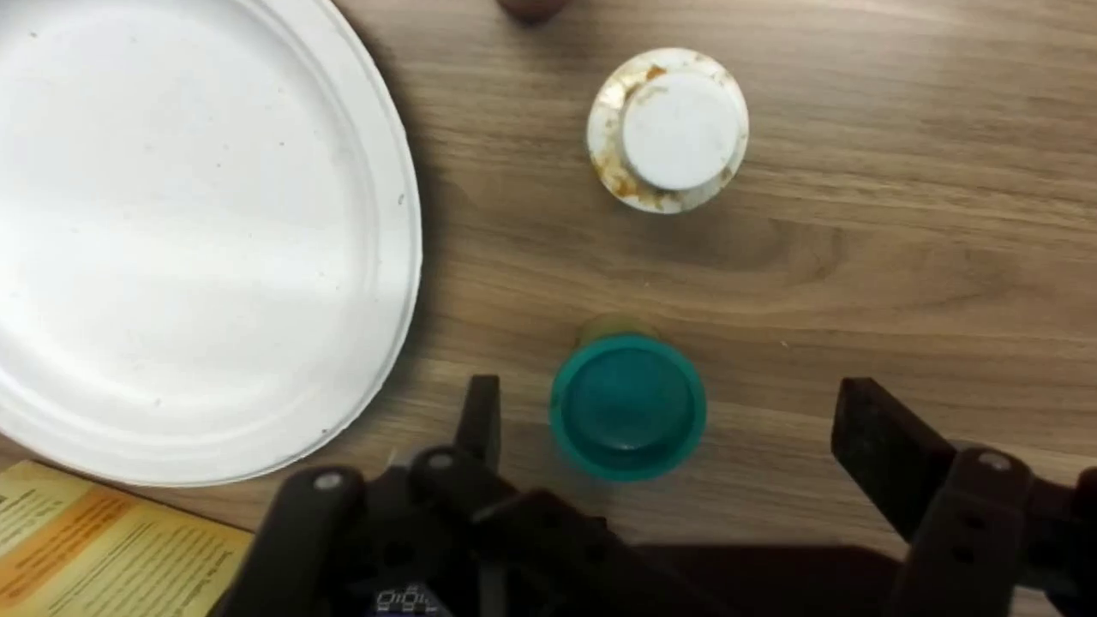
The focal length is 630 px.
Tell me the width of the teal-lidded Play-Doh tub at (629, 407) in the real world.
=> Probably around 5.0cm.
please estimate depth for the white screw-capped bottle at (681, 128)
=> Looks like 14.1cm.
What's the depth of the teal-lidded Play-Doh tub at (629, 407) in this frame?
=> About 20.5cm from the camera.
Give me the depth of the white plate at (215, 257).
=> Looks like 25.1cm.
